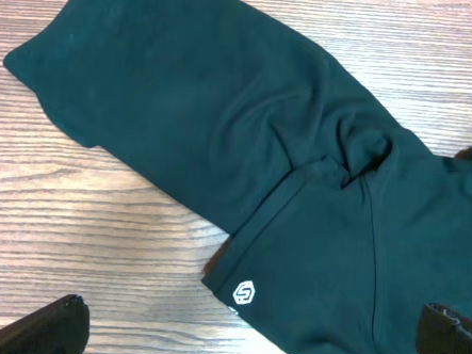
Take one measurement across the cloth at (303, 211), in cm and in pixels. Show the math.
Real size ≈ 22.6 cm
Endpoints: (245, 321), (368, 92)
Apparent size = sqrt((368 - 245)^2 + (321 - 92)^2) = 260 px
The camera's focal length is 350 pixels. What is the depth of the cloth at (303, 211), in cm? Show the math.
Depth = focal length * real size / apparent size = 350 * 22.6 / 260 = 30.4 cm
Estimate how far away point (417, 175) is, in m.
0.30
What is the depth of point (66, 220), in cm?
28.4
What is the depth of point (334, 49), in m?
0.31
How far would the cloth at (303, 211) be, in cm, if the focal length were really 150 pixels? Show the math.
Depth = focal length * real size / apparent size = 150 * 22.6 / 260 = 13.0 cm
